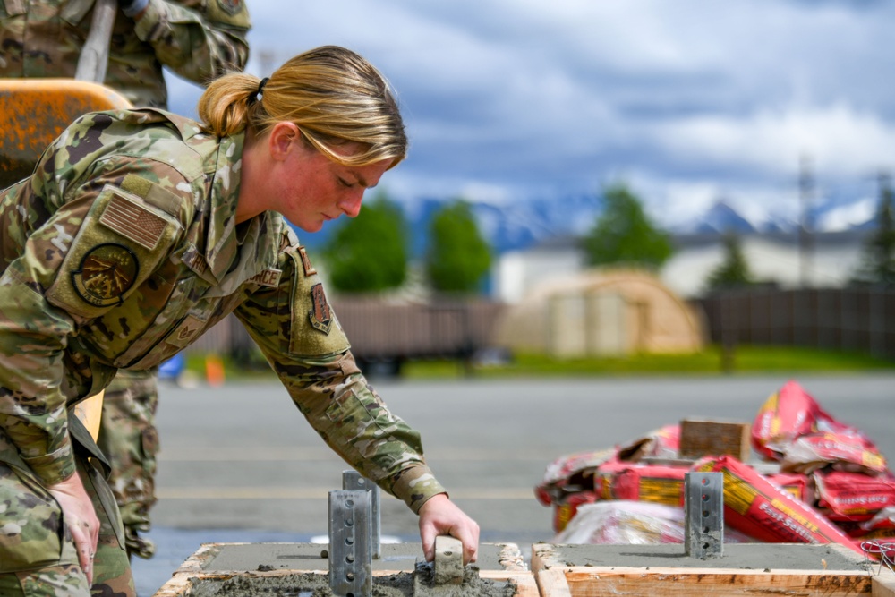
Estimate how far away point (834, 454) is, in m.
3.695
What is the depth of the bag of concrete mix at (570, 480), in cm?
391.6
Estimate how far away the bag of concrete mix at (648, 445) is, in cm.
412.9
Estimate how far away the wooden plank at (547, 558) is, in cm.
275.2
